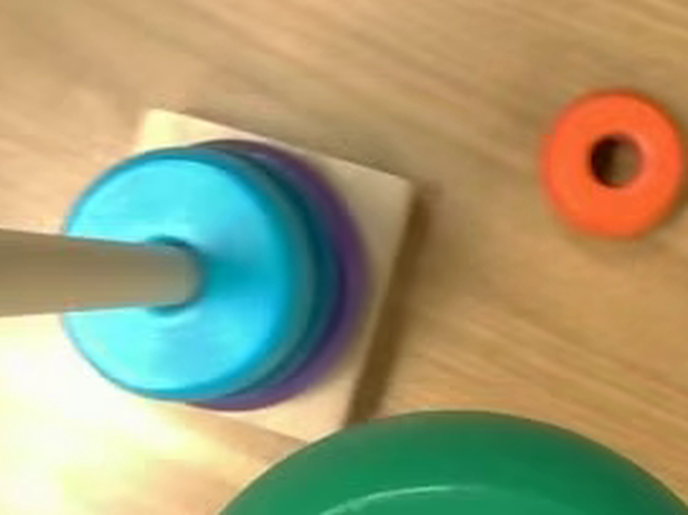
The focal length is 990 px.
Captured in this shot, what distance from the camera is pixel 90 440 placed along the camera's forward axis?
0.329 meters

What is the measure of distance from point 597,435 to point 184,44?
0.181 m

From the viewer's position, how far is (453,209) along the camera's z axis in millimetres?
312

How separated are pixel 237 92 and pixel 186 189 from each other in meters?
0.095

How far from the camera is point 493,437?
0.282 feet

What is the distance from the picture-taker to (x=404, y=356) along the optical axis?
313 mm

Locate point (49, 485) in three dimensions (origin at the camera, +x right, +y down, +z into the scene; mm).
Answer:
(-96, 76, 331)

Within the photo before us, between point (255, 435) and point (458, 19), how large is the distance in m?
0.147

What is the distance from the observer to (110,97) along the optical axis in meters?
0.331

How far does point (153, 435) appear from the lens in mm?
325

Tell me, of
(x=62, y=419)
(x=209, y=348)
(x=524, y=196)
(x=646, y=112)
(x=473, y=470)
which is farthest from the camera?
(x=62, y=419)

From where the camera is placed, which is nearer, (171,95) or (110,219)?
(110,219)

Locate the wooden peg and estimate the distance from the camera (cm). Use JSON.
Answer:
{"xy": [39, 270], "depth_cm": 16.5}

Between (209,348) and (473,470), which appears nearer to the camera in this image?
(473,470)

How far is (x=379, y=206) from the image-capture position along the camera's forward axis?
11.65 inches

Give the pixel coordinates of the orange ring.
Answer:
(656,135)

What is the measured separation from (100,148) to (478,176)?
0.122m

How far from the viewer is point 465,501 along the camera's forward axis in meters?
0.077

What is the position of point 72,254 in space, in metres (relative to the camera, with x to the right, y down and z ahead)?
(-0.047, 0.000, 0.178)

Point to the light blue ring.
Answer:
(143, 351)
